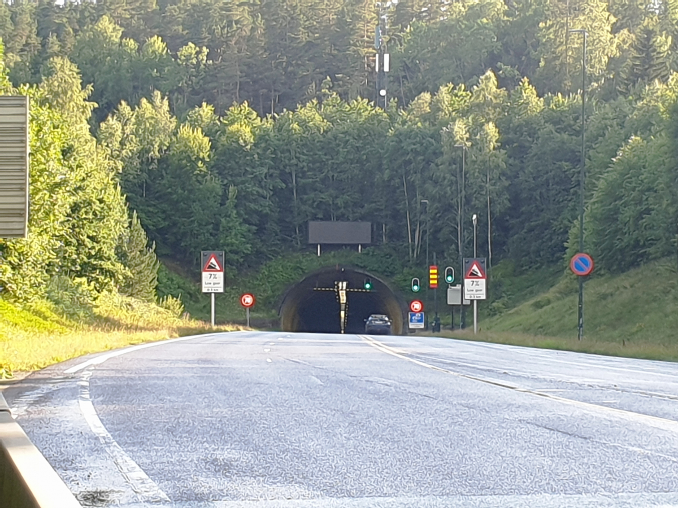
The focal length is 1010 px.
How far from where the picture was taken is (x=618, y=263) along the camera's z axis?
184 feet

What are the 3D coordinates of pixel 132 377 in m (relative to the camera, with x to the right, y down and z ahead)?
(-3.15, 1.89, 15.36)

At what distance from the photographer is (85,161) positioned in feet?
191

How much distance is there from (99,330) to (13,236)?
22.4 meters

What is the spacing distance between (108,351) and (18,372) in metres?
7.75

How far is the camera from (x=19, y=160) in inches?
559

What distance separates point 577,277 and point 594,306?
12.2 m

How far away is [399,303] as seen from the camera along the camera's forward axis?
258ft

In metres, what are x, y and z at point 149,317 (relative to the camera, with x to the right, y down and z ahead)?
(-10.44, 3.50, 55.38)

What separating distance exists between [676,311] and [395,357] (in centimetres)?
2531

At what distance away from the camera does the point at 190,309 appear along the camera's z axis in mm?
78688

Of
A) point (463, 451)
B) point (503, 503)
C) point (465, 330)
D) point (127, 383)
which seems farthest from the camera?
point (465, 330)

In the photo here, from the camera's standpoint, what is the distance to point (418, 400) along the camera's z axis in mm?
12469

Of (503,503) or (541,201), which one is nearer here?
(503,503)

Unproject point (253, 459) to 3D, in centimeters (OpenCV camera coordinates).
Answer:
(-69, 167, 816)

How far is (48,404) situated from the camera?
451 inches

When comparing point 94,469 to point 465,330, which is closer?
point 94,469

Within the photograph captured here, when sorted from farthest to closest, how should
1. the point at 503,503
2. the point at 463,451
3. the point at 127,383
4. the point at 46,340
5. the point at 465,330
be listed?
the point at 465,330, the point at 46,340, the point at 127,383, the point at 463,451, the point at 503,503

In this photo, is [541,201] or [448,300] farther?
[541,201]

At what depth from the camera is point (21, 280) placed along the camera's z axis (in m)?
41.9

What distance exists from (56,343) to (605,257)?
39.2m

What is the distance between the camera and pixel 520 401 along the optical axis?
12398 millimetres

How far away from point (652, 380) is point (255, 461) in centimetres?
1033
